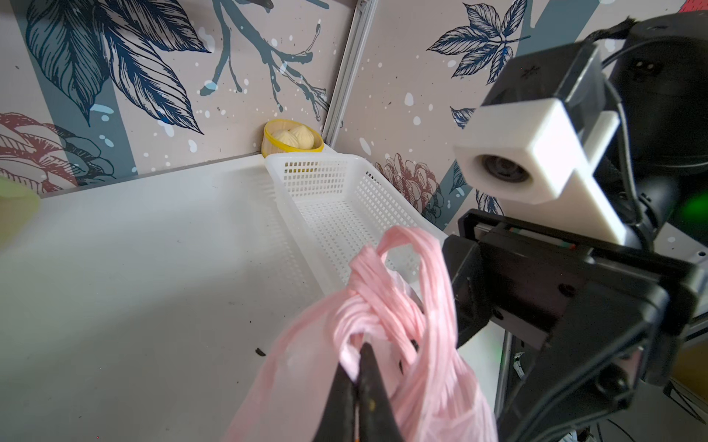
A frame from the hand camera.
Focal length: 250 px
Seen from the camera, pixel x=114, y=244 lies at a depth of 0.37 m.
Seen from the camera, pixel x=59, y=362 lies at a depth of 0.26 m.
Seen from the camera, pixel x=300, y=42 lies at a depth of 0.66 m.
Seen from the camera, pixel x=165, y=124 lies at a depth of 0.51 m.
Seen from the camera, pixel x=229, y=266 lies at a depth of 0.41 m.
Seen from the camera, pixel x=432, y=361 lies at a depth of 0.09 m.
